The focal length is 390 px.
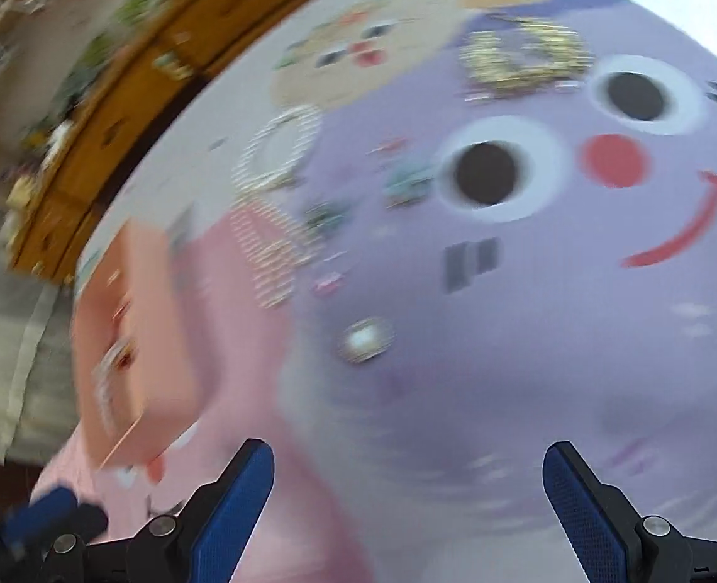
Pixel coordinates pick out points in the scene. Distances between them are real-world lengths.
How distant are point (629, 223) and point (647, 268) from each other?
21 mm

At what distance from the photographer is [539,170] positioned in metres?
0.155

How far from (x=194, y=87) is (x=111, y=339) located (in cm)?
75.3

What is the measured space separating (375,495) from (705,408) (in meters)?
0.150

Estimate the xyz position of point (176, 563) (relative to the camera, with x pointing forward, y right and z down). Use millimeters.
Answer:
(57, -39, 52)

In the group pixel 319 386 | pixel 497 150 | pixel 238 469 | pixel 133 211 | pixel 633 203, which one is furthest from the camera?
pixel 133 211

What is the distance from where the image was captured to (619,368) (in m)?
0.120

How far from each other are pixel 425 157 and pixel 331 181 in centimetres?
5.7

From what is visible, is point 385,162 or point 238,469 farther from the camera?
point 385,162

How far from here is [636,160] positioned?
0.433 ft

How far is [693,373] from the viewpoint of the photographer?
0.103 meters

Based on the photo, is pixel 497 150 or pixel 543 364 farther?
pixel 497 150

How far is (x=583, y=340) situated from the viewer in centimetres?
13.1

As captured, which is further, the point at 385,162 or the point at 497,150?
the point at 385,162

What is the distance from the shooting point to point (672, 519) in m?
0.092

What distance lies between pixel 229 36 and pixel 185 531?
955mm

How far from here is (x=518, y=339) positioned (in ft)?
0.474

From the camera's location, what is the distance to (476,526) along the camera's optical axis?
0.134 metres

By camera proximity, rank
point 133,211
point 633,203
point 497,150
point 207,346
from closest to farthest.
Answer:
point 633,203 < point 497,150 < point 207,346 < point 133,211

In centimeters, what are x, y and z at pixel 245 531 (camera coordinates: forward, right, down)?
(8.2, -3.1, 5.9)

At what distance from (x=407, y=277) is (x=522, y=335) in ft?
0.195

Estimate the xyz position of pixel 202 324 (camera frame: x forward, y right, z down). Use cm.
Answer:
(25.1, -10.8, 2.0)

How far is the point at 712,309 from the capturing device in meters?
0.104
